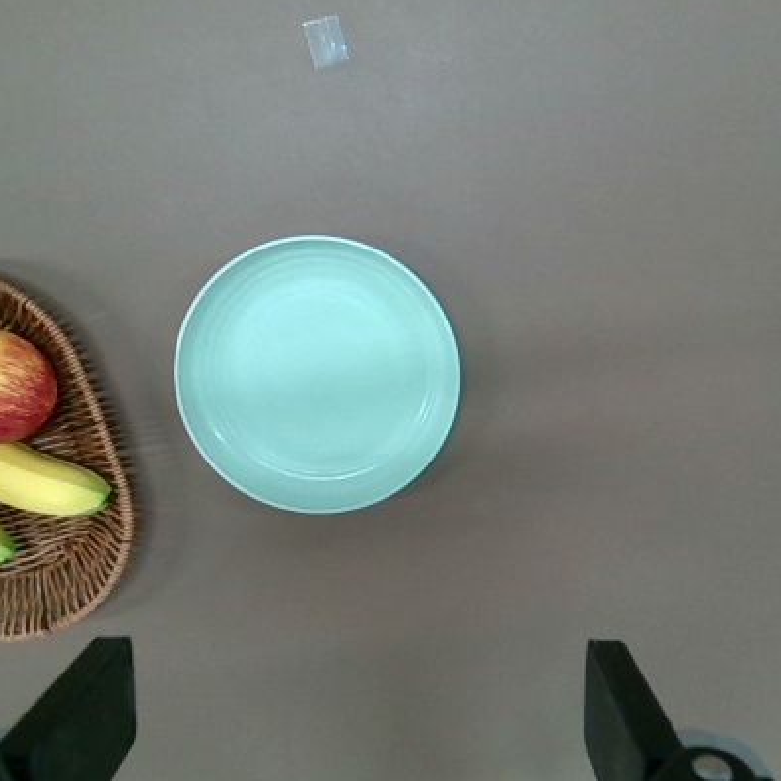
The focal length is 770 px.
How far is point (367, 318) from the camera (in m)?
0.543
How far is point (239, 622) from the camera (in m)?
0.596
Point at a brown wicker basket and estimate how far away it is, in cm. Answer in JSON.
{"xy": [64, 567], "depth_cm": 56.9}
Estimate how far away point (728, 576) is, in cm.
59.8
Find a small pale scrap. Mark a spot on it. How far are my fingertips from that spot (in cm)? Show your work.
Where the fingertips would meet: pixel (362, 656), depth ≈ 16.4 cm
Small pale scrap: pixel (322, 32), depth ≈ 50.6 cm
Forward = object depth - fingertip depth = 50.6 - 16.4 = 34.2 cm
Right of the fingertips ≈ -4.8 cm
Down from the fingertips ≈ -28.5 cm
Total distance = √(forward² + right² + down²) = √(34.2² + (-4.8)² + (-28.5)²) = 44.8 cm
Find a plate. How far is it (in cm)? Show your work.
Position in the image: (318, 369)
Opposite edges: (174, 373), (458, 373)
Size in pixels = 458 - 174 = 284 px
Actual size ≈ 19.7 cm
Distance from the camera = focal length · actual size / size in pixels = 770 · 19.7 / 284 = 53.4 cm
